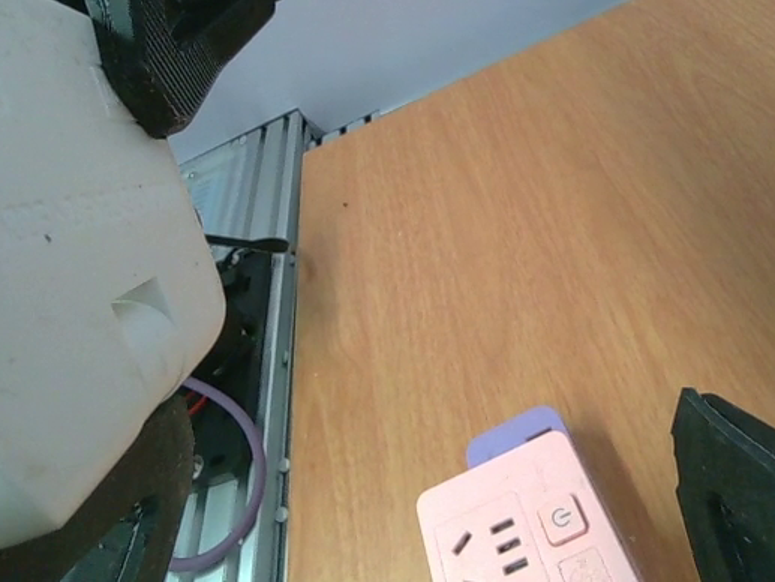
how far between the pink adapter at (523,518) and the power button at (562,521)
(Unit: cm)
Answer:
1.3 cm.
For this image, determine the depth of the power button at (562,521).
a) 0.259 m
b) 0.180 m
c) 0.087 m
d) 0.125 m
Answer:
b) 0.180 m
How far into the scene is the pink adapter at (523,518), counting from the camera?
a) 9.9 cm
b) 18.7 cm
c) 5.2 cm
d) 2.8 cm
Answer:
b) 18.7 cm
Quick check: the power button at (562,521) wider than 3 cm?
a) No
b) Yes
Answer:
a) No
